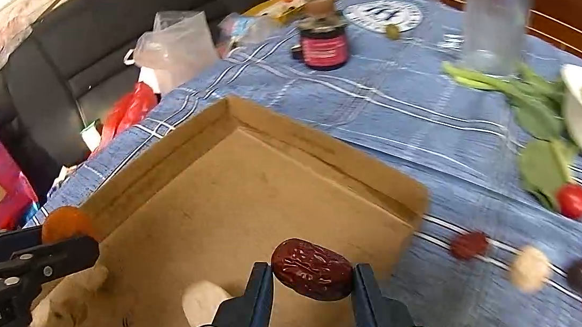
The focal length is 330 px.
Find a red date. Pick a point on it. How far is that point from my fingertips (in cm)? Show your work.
Where the fingertips would meet: at (311, 276), depth ≈ 12.9 cm
Red date: at (306, 267), depth ≈ 11.5 cm
Forward = object depth − fingertip depth = 11.5 − 12.9 = -1.4 cm
Right of the fingertips ≈ -0.2 cm
Down from the fingertips ≈ -0.8 cm
Distance = √(forward² + right² + down²) = √((-1.4)² + (-0.2)² + (-0.8)²) = 1.6 cm
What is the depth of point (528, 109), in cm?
27.9
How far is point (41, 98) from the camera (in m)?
0.729
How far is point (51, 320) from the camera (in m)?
0.171
